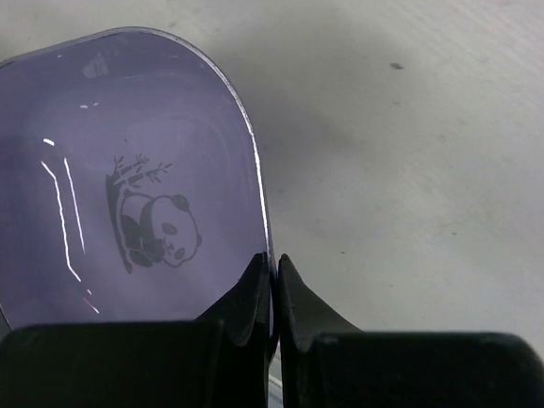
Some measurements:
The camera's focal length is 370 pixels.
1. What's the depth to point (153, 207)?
approx. 17.9 cm
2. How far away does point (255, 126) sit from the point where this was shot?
approx. 24.0 cm
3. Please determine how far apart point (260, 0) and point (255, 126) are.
approx. 7.3 cm
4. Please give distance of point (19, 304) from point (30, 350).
approx. 18.4 cm
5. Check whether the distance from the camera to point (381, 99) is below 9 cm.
nope
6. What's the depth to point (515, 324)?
approx. 25.4 cm
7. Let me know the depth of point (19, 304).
approx. 18.2 cm
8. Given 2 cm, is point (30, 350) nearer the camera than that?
nope
